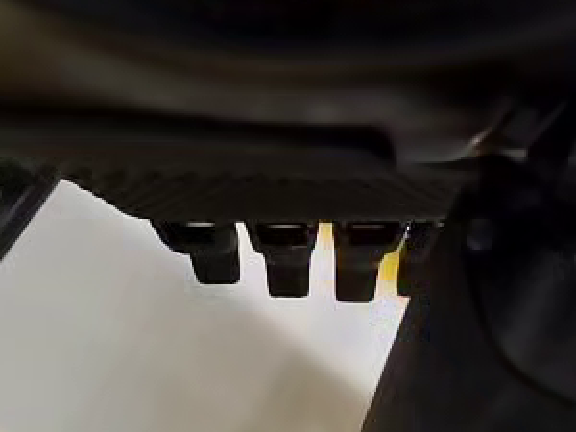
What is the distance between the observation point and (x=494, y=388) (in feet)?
0.190

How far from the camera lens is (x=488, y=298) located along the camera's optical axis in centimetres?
5.9

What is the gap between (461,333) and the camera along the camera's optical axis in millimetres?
61

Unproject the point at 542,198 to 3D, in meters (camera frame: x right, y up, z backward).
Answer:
(0.025, 0.002, -0.057)

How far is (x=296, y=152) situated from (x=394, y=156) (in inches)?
0.40

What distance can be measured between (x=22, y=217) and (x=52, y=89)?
55.5cm

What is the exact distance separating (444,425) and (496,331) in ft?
0.042

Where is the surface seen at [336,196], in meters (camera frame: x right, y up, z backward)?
(0.006, 0.002, -0.075)

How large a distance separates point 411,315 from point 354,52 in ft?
0.099

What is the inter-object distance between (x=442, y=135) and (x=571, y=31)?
14 millimetres

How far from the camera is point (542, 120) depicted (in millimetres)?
57

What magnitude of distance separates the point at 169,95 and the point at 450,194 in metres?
0.033

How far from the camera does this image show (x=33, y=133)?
6.2 cm

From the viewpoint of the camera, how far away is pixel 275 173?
0.217 feet

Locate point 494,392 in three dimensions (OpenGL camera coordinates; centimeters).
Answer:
(2.2, -1.8, -5.8)

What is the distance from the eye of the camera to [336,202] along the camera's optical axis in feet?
0.252

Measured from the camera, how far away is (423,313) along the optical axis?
65 millimetres

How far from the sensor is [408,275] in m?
0.137
